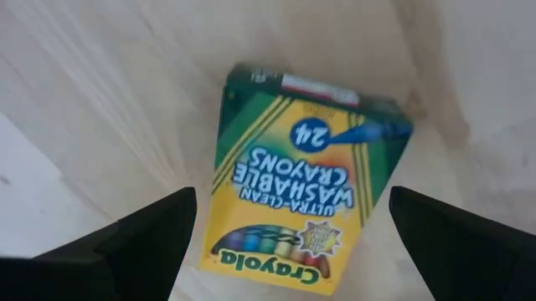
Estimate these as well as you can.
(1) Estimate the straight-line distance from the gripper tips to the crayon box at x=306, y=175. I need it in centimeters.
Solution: 1.1 cm.
